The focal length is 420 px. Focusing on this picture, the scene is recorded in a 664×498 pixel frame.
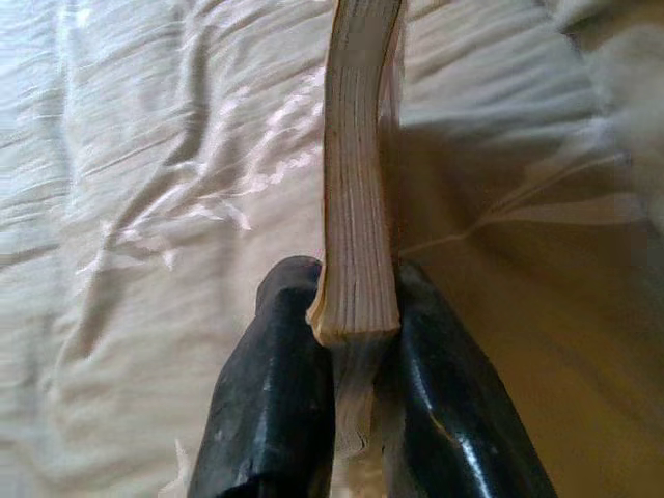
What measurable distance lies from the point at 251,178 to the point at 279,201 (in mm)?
34

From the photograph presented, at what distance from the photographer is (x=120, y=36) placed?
0.443 m

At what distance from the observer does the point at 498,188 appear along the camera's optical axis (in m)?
0.219

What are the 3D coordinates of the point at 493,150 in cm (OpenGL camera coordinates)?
(9.5, 5.4, -23.1)

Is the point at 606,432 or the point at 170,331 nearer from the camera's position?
the point at 606,432

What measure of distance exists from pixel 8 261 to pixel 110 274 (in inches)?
4.59

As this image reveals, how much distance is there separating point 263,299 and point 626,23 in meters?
0.216

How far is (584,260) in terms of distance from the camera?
186 mm

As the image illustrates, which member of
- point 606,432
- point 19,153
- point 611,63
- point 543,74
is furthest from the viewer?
point 19,153

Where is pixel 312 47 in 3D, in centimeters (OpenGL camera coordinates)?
(-1.1, 16.4, -33.5)

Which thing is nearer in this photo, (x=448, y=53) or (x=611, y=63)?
(x=611, y=63)

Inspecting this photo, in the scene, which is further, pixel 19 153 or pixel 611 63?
pixel 19 153

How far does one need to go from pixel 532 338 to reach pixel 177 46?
1.323 feet

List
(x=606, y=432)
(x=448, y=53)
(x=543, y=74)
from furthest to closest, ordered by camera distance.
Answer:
(x=448, y=53)
(x=543, y=74)
(x=606, y=432)

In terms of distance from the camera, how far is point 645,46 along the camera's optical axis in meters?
0.178

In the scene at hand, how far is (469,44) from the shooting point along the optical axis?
277 mm

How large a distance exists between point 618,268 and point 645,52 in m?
0.096

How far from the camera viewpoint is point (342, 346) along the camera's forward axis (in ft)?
0.214

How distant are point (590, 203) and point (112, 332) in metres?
0.287

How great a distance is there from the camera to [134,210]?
0.314 m

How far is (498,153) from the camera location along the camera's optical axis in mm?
229

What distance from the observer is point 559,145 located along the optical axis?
21.6cm

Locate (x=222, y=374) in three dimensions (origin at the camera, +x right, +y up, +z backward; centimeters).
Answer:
(-1.6, -2.0, -6.5)
